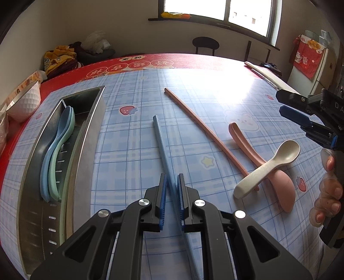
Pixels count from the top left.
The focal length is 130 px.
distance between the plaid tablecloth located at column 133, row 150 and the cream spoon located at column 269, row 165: 16.2 centimeters
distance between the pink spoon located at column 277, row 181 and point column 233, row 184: 5.7 centimeters
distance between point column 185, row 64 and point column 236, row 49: 116.1 centimeters
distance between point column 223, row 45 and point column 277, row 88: 101.5 centimeters
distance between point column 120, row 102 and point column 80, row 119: 8.1 centimeters
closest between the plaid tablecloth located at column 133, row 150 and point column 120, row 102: the plaid tablecloth located at column 133, row 150
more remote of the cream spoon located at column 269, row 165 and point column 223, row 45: point column 223, row 45
